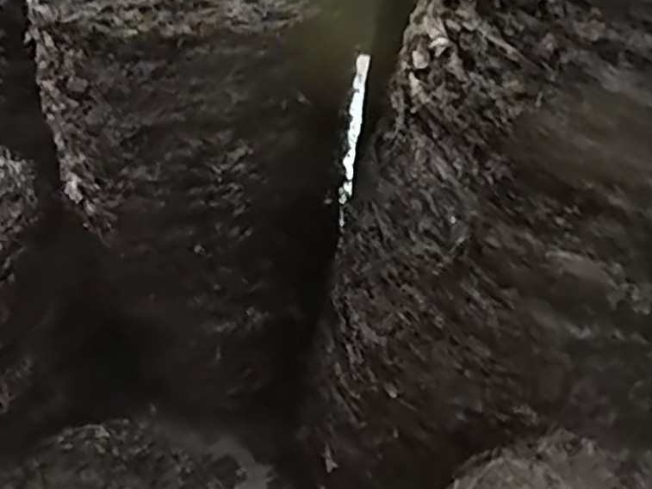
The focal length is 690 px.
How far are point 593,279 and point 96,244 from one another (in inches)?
12.27

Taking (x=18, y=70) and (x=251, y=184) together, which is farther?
(x=18, y=70)

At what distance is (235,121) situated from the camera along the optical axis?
386 millimetres

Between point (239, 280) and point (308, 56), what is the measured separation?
16.1 cm

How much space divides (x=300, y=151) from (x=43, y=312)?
8.36 inches

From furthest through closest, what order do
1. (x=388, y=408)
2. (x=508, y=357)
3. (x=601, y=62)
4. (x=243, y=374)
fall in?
1. (x=243, y=374)
2. (x=388, y=408)
3. (x=508, y=357)
4. (x=601, y=62)

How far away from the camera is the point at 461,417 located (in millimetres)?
389

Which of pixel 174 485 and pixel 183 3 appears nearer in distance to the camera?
pixel 183 3

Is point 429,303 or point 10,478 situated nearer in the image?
point 429,303

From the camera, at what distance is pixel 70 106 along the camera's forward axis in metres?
0.39

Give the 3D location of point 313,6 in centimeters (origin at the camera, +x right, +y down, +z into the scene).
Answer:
(-0.7, -13.6, 39.0)

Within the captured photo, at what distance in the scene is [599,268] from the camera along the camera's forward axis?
30.2 cm

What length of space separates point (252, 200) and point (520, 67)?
0.665 feet

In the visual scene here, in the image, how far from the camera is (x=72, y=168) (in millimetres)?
434

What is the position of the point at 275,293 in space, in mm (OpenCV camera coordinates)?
(-38, 35, 501)

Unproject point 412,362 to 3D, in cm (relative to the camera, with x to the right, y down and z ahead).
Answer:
(4.7, 6.4, 38.5)

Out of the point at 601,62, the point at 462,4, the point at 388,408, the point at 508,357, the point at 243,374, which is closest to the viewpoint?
the point at 601,62

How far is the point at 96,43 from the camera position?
35.4 centimetres

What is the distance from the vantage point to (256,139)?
399mm

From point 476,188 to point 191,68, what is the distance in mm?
162

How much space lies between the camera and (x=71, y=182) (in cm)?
44.8

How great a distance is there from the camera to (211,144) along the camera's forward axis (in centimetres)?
39.3
